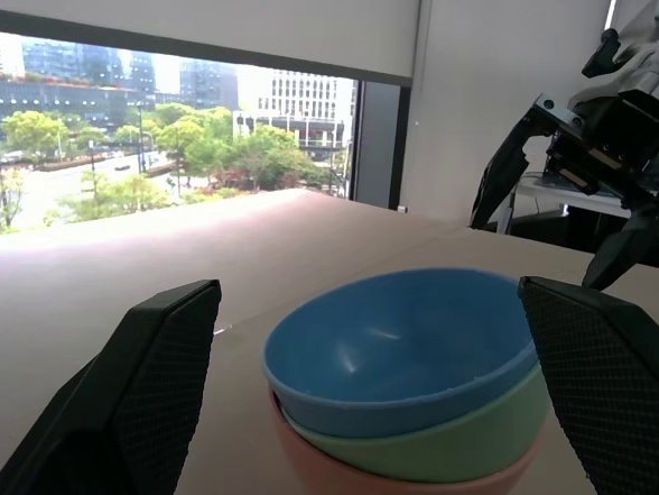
> What's the depth of the point at (160, 431) in this frame? Tell me briefly.
Roughly 7 centimetres from the viewpoint.
> how far away is the point at (7, 478) from the camera in this shot
Tell me briefly.
5 centimetres.
> how far away is the point at (633, 241) from the camera in this shot
Tell me briefly.
Roughly 25 centimetres.
> Please tell me the depth of the point at (65, 311) as seen from the camera. Tell me briefly.
Its depth is about 39 centimetres.
> The point at (416, 438) and the point at (633, 241): distance? Tell me briefly.
It comes to 18 centimetres.
